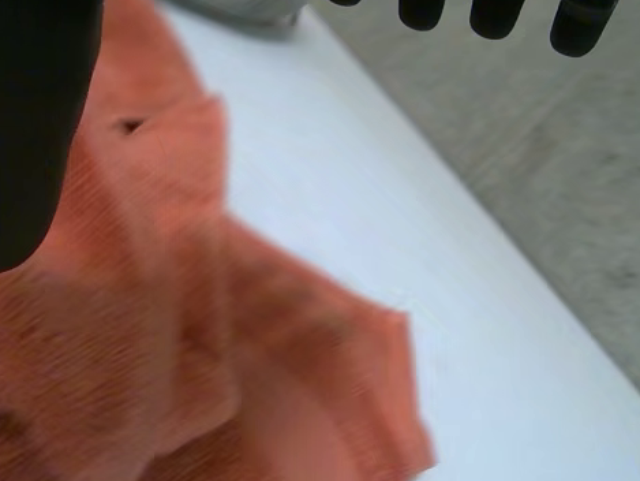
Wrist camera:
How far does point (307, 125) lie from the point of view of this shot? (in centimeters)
It's 49.6cm away.
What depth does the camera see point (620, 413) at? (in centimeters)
Maybe 51.6cm.
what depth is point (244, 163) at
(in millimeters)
I'd say 375mm.
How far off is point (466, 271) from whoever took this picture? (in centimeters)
The camera is 50.5cm from point (466, 271).
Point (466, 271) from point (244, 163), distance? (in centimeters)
About 24.3cm, straight-line.
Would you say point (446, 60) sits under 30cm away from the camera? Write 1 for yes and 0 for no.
0
